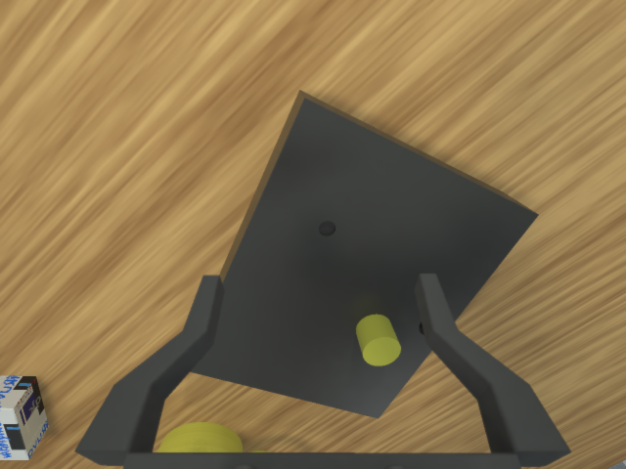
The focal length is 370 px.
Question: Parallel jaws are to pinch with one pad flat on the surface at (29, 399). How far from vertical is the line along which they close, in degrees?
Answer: 90

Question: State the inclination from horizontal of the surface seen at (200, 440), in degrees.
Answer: 83

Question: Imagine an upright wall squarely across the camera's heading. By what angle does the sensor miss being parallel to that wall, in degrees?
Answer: 62

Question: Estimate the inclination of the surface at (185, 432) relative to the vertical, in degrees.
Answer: 10

